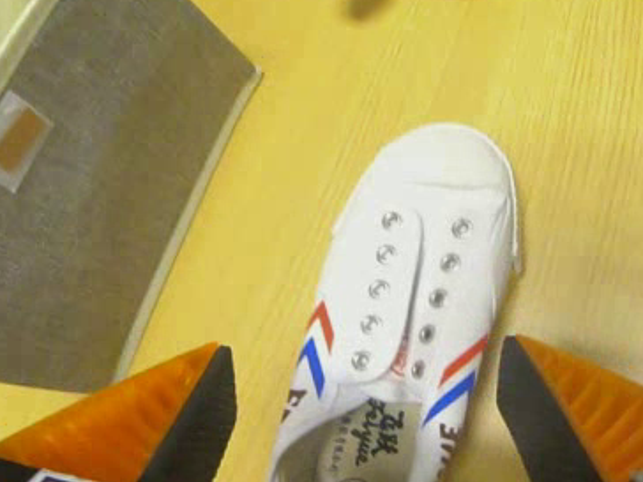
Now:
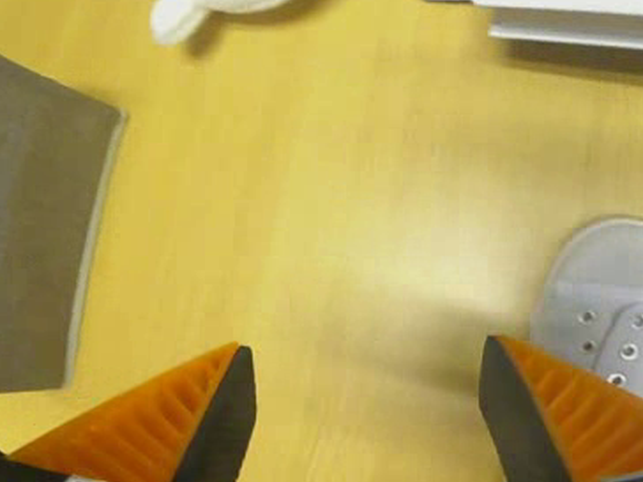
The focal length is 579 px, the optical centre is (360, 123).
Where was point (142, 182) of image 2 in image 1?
[272, 148]
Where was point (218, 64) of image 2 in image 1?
[383, 28]
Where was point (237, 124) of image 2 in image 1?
[409, 89]
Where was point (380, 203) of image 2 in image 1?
[589, 187]
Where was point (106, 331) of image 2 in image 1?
[181, 327]
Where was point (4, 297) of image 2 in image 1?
[63, 257]
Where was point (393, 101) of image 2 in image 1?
[604, 75]
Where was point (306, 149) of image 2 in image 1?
[497, 120]
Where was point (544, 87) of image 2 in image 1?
out of view
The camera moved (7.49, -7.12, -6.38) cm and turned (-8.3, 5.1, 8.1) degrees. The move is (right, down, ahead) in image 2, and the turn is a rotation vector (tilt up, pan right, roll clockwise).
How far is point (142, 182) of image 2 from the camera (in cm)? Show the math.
Same point in image 1: (272, 148)
Lens distortion: too large to triangulate
Depth by eye ≈ 39.5 cm
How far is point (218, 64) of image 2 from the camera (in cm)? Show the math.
Same point in image 1: (383, 28)
Lens distortion: too large to triangulate
Depth by eye ≈ 40.6 cm
